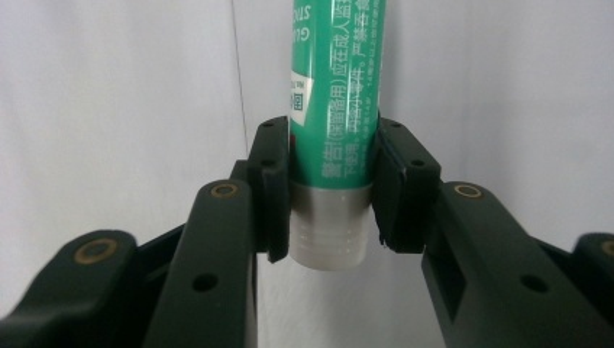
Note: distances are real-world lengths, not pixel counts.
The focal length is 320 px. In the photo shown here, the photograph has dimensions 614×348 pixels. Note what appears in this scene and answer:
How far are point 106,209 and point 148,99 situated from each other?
0.057 meters

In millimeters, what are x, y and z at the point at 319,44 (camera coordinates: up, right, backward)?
(29, 3, -70)

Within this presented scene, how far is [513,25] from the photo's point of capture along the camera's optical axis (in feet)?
0.402

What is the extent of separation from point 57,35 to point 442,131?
167 mm

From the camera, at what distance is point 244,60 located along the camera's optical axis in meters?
0.130

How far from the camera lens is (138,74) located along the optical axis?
0.133 meters

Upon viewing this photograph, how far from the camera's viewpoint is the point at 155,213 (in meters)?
0.146

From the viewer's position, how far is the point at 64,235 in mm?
150

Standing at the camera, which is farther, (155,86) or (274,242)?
(155,86)

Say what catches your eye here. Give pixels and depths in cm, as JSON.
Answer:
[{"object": "green toothpaste tube", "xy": [336, 109], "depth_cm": 7.4}]

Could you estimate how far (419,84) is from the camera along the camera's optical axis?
12.9 cm

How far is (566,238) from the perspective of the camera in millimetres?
140

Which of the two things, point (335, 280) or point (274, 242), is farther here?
point (335, 280)

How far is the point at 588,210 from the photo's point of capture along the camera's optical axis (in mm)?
137

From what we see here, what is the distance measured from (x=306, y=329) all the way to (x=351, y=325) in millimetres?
22

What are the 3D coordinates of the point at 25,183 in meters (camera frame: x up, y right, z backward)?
(-0.004, -0.131, -0.145)

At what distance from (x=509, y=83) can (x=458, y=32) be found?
30 mm
